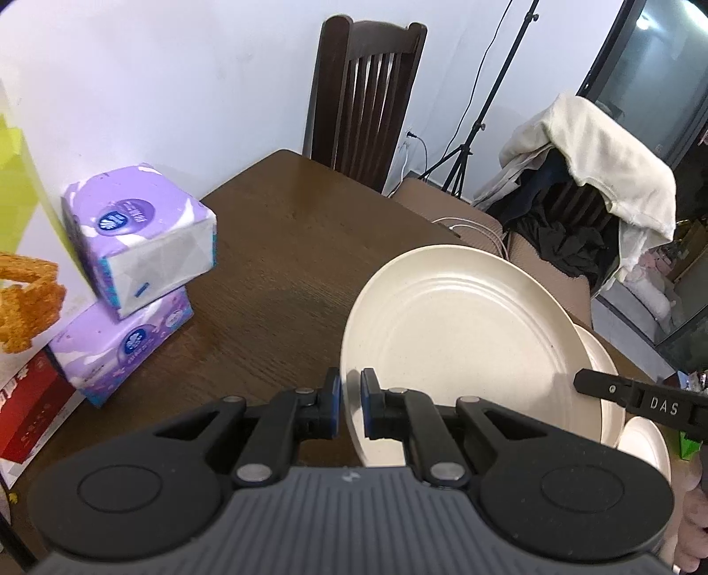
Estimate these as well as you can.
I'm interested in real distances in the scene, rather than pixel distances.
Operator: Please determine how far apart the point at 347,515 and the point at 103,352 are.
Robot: A string stretched from the point at 347,515 to the point at 103,352 would measure 24.8 cm.
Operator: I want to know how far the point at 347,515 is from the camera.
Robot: From where the picture was taken, the point at 347,515 is about 4.7 cm away.
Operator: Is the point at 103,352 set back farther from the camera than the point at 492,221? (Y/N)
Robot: N
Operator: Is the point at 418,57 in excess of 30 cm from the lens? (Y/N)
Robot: Y
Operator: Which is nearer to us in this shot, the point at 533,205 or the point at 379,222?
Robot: Of the point at 533,205 and the point at 379,222, the shallower in depth is the point at 379,222.
